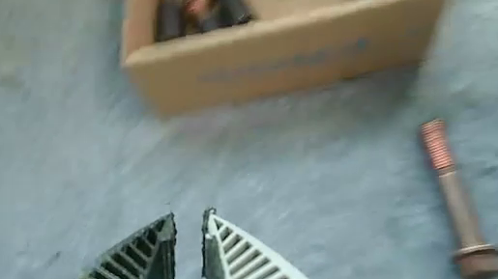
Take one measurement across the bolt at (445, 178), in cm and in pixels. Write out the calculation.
Actual size ≈ 7.4 cm
Edges: (422, 125), (488, 278)
Size in the image = sqrt((488 - 422)^2 + (278 - 125)^2) = 167 px
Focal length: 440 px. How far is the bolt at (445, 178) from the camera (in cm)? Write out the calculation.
Depth = focal length * actual size / size in the image = 440 * 7.4 / 167 = 19.5 cm
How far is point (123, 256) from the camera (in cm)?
10.8
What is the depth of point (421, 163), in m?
0.204
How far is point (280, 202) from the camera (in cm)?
21.6
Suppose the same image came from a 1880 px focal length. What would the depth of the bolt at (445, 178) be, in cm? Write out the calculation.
Depth = focal length * actual size / size in the image = 1880 * 7.4 / 167 = 83.3 cm
